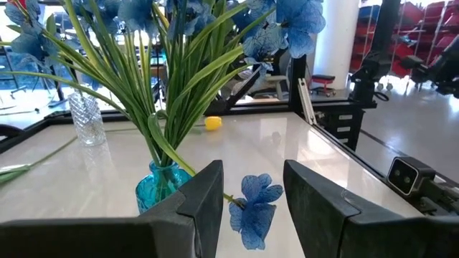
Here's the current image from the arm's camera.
To help a person at the camera spot the blue blossom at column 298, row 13, should I tell them it's left or right of the blue vase? Answer: right
In top-left-origin pixel coordinates, would checking whether the y of the blue vase exceeds the y of the blue blossom return true? Answer: yes
Which of the gripper's sides, right or left, faces away from the blue vase from the wrist camera's view? Answer: right
Would the blue vase need a longer hook than the blue blossom to pull it in to the camera? Answer: yes
If a robot cleared objects in order of distance from the camera, farthest first, would the blue vase be cleared before the blue blossom? Answer: yes
If a loop walks image rows from top to bottom, which of the blue vase or the blue blossom does it hit first? Answer: the blue blossom
